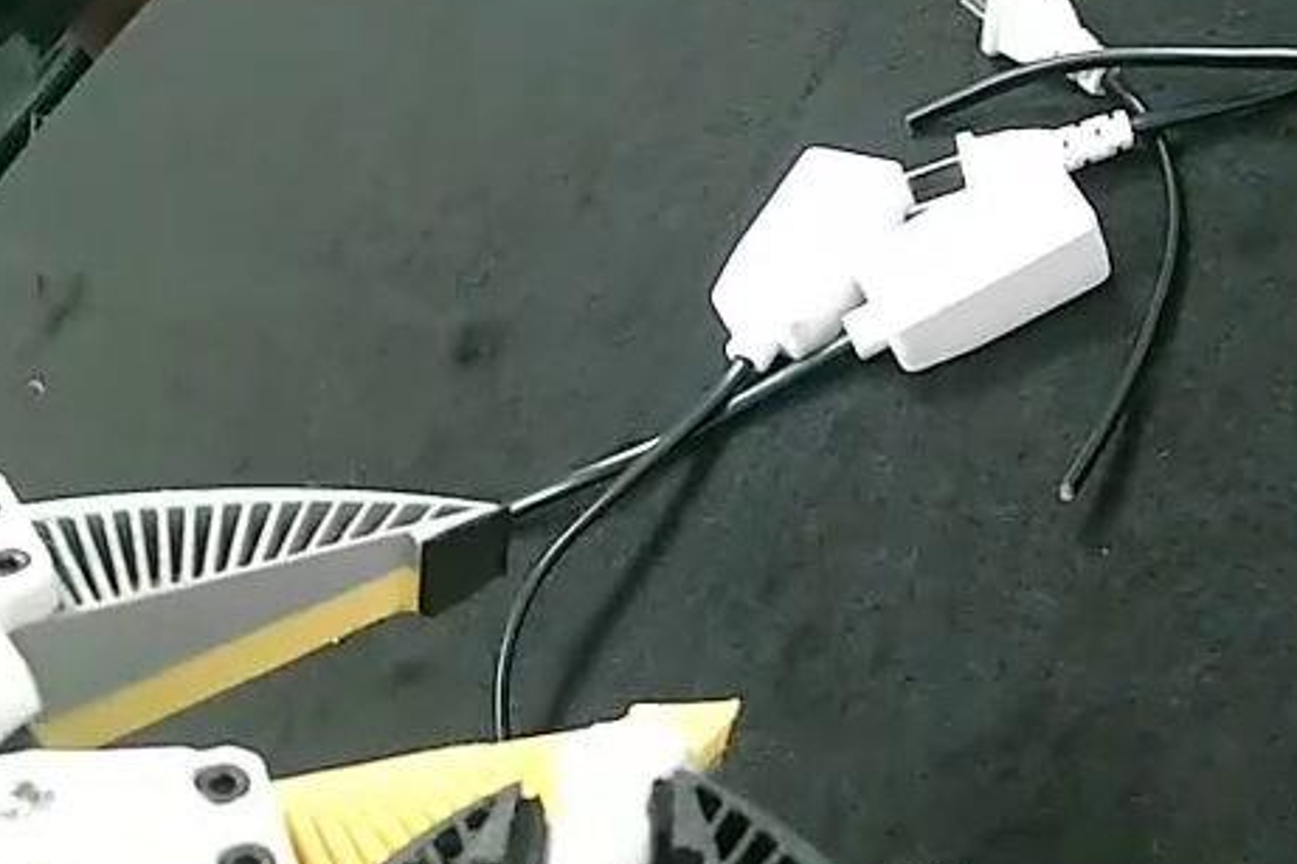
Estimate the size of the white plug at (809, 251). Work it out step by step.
Actual span ≈ 5.7 cm
Edge pixels: (748, 360), (865, 154)
Span in the image = √((865 - 748)² + (360 - 154)²) = 237 px
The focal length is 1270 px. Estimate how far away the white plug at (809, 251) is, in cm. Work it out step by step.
Distance = focal length · actual span / span in the image = 1270 · 5.7 / 237 = 30.5 cm
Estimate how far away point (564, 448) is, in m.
0.327
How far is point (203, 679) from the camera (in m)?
0.177
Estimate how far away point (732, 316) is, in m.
0.312
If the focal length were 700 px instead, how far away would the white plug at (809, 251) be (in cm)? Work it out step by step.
Distance = focal length · actual span / span in the image = 700 · 5.7 / 237 = 16.8 cm
